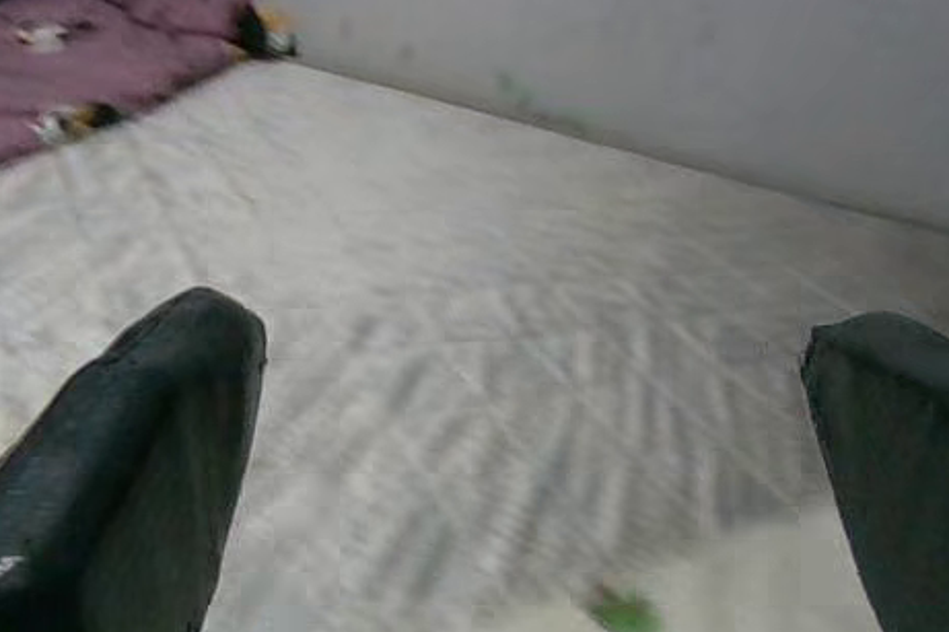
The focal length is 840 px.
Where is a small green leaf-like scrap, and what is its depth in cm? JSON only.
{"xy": [624, 616], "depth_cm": 42.9}
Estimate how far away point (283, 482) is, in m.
0.633
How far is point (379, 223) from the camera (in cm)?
102.9
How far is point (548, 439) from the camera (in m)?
0.732
